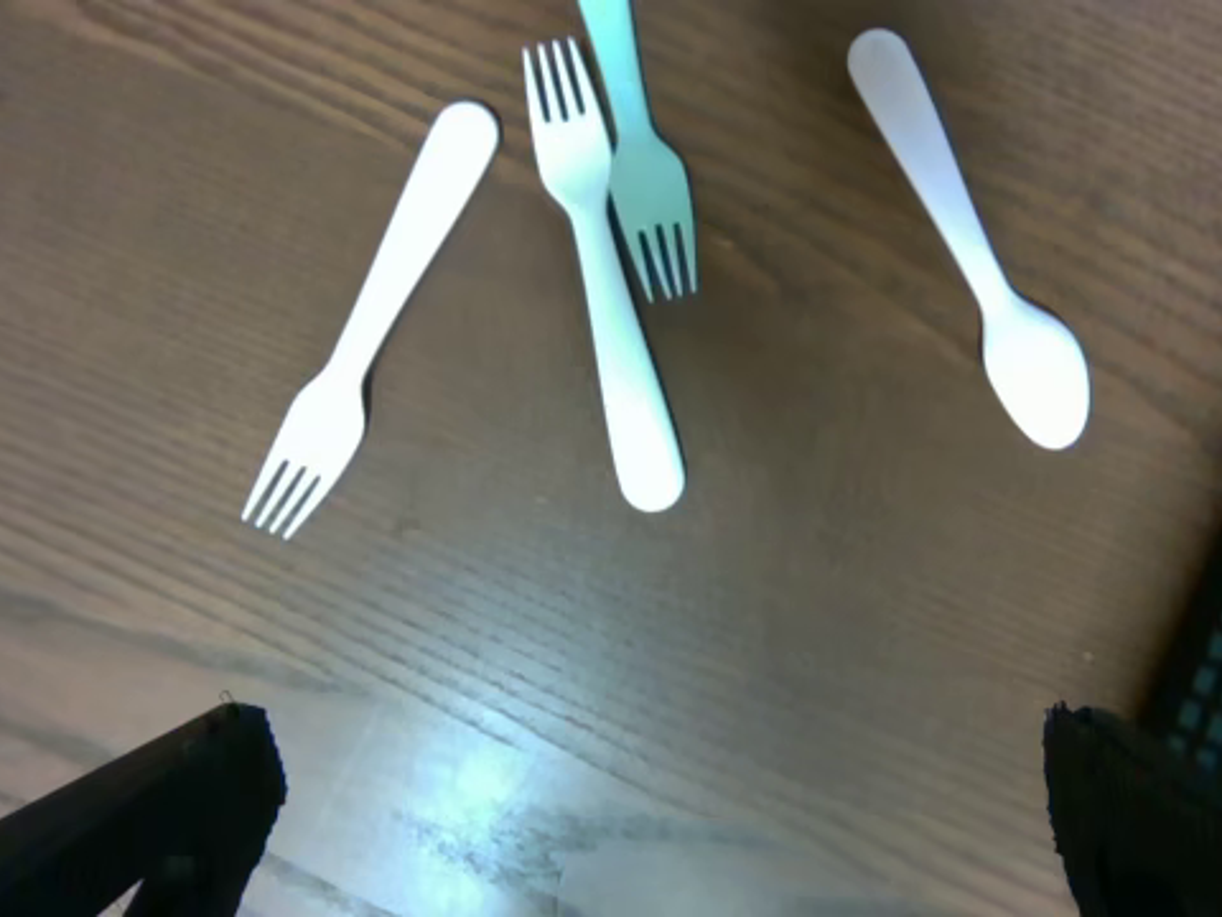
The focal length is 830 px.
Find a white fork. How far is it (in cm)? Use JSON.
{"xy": [316, 444], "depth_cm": 28.4}
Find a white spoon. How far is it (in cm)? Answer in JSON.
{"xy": [1034, 360], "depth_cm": 28.6}
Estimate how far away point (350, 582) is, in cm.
28.6
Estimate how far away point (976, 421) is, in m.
0.290
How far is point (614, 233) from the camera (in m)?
0.286
